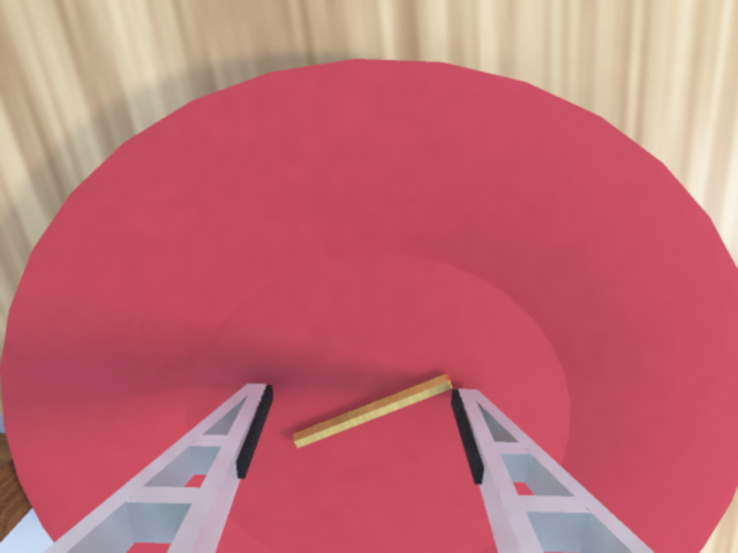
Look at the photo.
What distance separates the plate near (375, 295) from the camera? Roughly is fine. Say it as you would aloud.
=> ten centimetres
What distance separates pixel (723, 540) from the camera? Roughly is fine. Say it as you would aloud.
=> thirteen centimetres
What distance separates pixel (173, 166) from the camera? Roughly is fine. Say it as you would aloud.
=> nine centimetres
What distance separates pixel (677, 439) from the camera? Roughly is fine. Say it as you would aloud.
=> eleven centimetres
What distance separates pixel (20, 225) from the camera? Roughly is fine. Say it as you would aloud.
=> ten centimetres
What distance separates pixel (698, 188) from the camera? Roughly is fine. Say it as you would aloud.
=> ten centimetres
What depth would a depth sensor at the camera report for pixel (581, 43)? Roughly is fine. Say it as you would aloud.
=> nine centimetres
